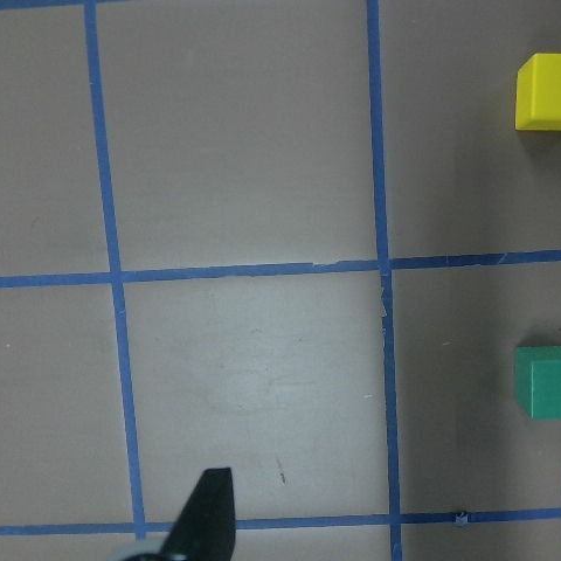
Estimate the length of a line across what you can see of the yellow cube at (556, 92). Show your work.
Actual size: about 5.8 cm
Opposite edges: (556, 130), (558, 54)
Size in the image = sqrt((558 - 556)^2 + (130 - 54)^2) = 76 px
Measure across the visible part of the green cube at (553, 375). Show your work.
Actual size: about 6.2 cm
Opposite edges: (553, 346), (553, 417)
Size in the image = 417 - 346 = 71 px
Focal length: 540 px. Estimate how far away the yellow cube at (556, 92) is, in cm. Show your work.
Distance = focal length * actual size / size in the image = 540 * 5.8 / 76 = 41.2 cm
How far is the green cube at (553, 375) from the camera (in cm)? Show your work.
Distance = focal length * actual size / size in the image = 540 * 6.2 / 71 = 47.2 cm
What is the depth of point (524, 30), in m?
0.454
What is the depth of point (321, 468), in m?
0.503
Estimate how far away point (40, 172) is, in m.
0.476
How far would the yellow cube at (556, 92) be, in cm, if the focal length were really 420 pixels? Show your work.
Distance = focal length * actual size / size in the image = 420 * 5.8 / 76 = 32.1 cm
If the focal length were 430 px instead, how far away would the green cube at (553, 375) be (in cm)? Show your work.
Distance = focal length * actual size / size in the image = 430 * 6.2 / 71 = 37.5 cm
